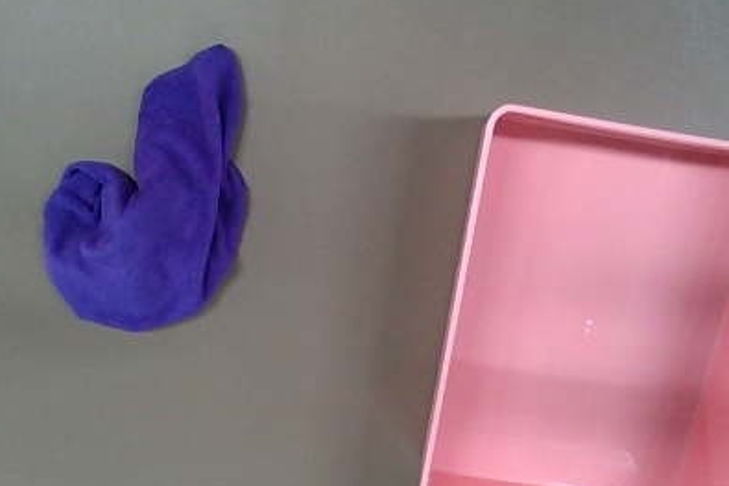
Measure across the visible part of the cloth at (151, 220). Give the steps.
Real size ~ 18.9 cm
Edge pixels: (68, 304), (237, 135)
Size in the image = sqrt((237 - 68)**2 + (304 - 135)**2) = 239 px
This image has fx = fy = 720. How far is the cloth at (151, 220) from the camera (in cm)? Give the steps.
Distance from the camera = focal length * real size / size in the image = 720 * 18.9 / 239 = 56.9 cm
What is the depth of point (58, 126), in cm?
54.4
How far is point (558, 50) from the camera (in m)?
0.525
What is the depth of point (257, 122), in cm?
54.2
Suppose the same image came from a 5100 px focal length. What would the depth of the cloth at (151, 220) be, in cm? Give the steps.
Distance from the camera = focal length * real size / size in the image = 5100 * 18.9 / 239 = 403.3 cm
